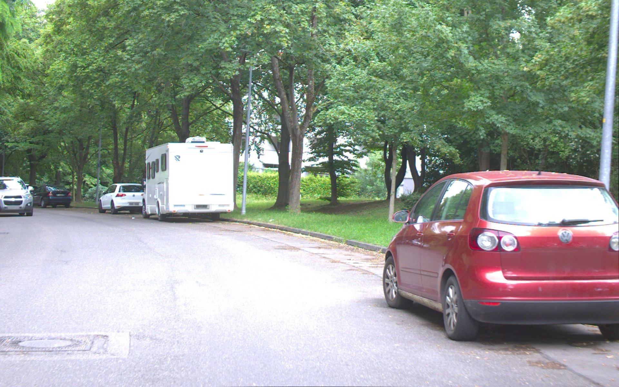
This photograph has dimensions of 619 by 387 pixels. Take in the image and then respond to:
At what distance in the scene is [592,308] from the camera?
954 centimetres

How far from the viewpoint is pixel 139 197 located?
2033 inches

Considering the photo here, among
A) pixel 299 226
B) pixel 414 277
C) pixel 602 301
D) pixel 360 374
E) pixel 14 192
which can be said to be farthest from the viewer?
pixel 14 192

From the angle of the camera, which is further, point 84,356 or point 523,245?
point 523,245

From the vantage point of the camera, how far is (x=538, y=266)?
956cm

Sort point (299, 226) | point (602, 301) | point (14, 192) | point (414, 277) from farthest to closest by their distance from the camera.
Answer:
point (14, 192) > point (299, 226) > point (414, 277) > point (602, 301)

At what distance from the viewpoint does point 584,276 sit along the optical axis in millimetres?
9591

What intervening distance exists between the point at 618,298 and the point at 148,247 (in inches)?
592

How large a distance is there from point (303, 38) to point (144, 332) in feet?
84.0

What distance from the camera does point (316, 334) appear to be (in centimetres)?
1034

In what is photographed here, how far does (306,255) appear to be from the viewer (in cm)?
2131

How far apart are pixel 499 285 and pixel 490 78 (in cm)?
1241

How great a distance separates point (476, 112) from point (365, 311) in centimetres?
1059

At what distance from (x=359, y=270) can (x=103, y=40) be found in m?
32.5

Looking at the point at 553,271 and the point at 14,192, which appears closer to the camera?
the point at 553,271

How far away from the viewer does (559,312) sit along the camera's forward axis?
9489 mm

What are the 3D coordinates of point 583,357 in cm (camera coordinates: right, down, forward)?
(233, 140, 932)

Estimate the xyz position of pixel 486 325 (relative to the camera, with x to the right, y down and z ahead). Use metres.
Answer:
(1.58, 1.19, 9.75)

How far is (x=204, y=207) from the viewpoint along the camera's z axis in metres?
38.3

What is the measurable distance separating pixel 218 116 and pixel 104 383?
56.6 m

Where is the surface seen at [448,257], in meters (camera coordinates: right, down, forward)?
(1.33, 0.64, 10.39)

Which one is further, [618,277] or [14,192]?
[14,192]

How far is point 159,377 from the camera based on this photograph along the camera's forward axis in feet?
26.6
